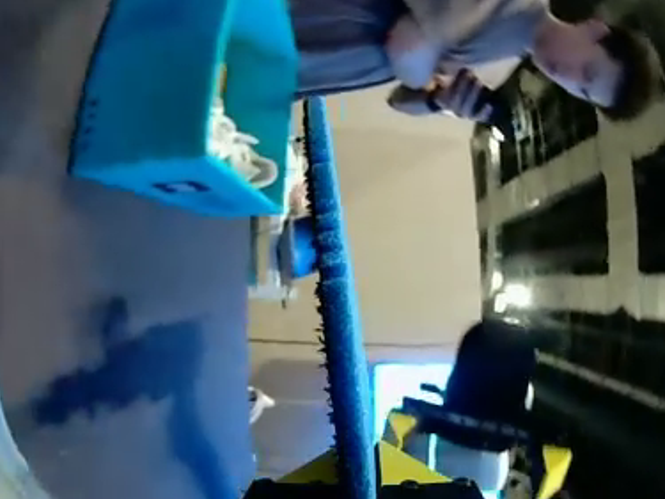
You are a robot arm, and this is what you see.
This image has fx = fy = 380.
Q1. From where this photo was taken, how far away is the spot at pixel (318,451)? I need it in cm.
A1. 200.4 cm

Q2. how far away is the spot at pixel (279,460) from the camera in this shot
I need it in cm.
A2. 198.5 cm

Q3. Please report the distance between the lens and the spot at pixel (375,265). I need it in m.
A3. 2.387 m

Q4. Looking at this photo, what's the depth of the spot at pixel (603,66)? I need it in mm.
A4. 533 mm

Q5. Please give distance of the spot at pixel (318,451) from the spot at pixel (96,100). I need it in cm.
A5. 219.0 cm

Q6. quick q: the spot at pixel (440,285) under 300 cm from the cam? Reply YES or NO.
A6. YES

